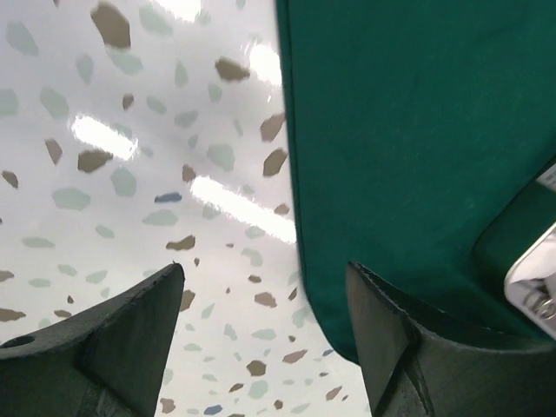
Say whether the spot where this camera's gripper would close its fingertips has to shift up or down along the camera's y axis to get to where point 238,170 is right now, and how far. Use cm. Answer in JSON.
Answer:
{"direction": "up", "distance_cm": 5.0}

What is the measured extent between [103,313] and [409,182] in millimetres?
218

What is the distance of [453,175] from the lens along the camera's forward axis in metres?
0.256

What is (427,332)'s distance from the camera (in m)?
0.075

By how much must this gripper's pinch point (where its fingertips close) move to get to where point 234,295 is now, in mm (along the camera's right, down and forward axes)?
(-28, 39, 104)

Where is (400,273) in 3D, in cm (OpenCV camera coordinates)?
(9.9, 5.2, 28.5)

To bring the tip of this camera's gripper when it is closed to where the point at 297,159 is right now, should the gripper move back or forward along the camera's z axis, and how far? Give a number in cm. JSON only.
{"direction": "forward", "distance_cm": 7.1}

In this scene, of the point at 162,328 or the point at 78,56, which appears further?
the point at 78,56

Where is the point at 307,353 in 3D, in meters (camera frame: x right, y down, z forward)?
(0.021, 0.125, 0.298)

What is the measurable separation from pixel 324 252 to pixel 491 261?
0.463 feet

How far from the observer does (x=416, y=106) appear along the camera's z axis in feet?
0.738

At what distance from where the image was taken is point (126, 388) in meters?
0.091

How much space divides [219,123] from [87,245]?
0.112m

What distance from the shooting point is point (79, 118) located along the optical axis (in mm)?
180

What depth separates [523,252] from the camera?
0.815 feet

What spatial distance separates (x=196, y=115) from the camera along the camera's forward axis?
0.194 m

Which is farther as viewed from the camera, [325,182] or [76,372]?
[325,182]

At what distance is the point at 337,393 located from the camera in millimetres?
331

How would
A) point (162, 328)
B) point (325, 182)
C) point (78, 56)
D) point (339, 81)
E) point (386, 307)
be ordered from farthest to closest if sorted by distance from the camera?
point (325, 182), point (339, 81), point (78, 56), point (162, 328), point (386, 307)

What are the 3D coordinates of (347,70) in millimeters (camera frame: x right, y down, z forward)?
(38, -85, 204)

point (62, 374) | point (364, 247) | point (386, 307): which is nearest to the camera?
point (62, 374)

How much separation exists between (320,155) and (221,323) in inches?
5.78

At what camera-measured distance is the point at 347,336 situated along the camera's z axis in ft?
0.985

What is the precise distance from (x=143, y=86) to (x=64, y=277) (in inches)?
5.15

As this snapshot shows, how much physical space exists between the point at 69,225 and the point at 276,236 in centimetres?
13.0

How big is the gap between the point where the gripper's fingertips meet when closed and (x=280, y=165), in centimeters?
9.0

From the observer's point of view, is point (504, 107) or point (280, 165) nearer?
point (280, 165)
